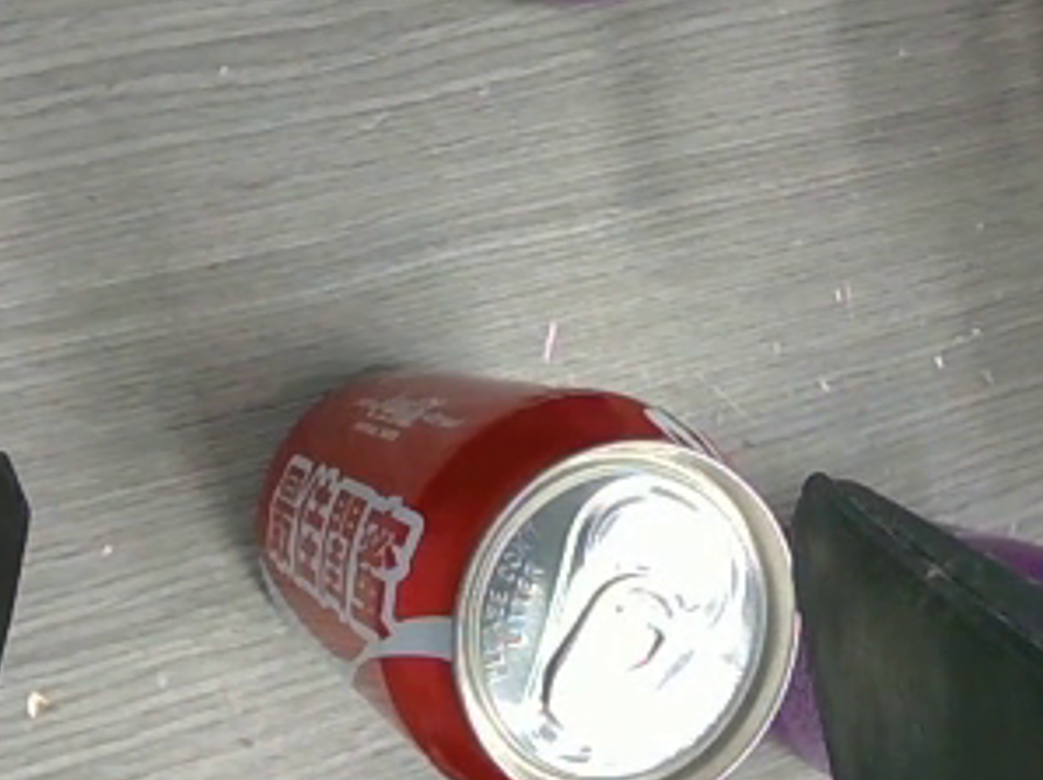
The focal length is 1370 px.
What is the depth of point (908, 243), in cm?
34.3
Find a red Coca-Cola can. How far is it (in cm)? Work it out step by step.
Position in the image: (537, 571)
Edges: (393, 717), (683, 427)
Size in pixels = √((683 - 393)² + (717 - 427)²) = 410 px
Physical size ≈ 6.0 cm
Depth = focal length × physical size / size in pixels = 1370 × 6.0 / 410 = 20.0 cm
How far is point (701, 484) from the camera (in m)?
0.20
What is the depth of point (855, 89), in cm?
33.7
